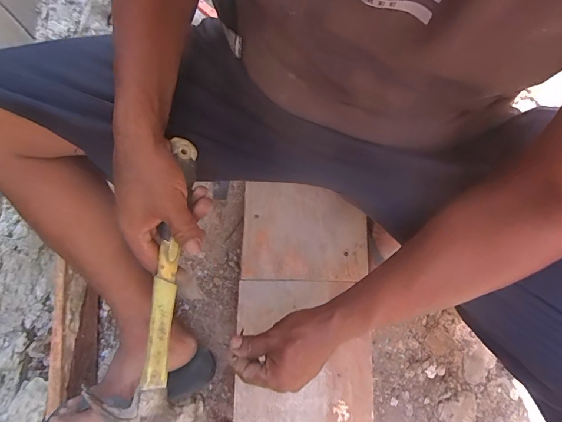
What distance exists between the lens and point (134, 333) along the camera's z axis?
1.706ft

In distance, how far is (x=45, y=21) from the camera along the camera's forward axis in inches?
29.49

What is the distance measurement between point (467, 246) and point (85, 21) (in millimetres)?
837

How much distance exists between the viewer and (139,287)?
20.14 inches

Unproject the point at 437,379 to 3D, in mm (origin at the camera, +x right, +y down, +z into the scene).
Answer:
(259, 279, 593)

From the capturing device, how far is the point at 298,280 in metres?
0.507

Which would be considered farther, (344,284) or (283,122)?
(344,284)

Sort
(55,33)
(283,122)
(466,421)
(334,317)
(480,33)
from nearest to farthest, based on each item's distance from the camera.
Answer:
(480,33)
(334,317)
(283,122)
(466,421)
(55,33)

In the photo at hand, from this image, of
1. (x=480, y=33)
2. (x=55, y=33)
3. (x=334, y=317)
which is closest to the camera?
(x=480, y=33)

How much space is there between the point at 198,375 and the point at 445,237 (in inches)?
17.50

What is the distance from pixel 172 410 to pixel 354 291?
0.702 feet

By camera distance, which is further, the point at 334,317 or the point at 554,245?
the point at 334,317

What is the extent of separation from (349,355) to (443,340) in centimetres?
23.8

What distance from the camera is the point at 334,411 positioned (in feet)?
1.519

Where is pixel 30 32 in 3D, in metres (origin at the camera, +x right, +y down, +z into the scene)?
(-0.480, -0.341, 0.715)

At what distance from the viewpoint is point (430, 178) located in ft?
1.166

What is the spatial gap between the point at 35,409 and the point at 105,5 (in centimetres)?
77.5

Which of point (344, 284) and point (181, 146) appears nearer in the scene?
point (181, 146)

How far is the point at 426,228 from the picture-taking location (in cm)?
32.7

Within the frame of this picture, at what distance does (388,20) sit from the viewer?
22.3 cm

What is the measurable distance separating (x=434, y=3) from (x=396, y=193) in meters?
0.203

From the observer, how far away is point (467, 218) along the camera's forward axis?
29.0cm

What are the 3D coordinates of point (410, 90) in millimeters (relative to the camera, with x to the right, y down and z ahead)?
(93, -86, 263)
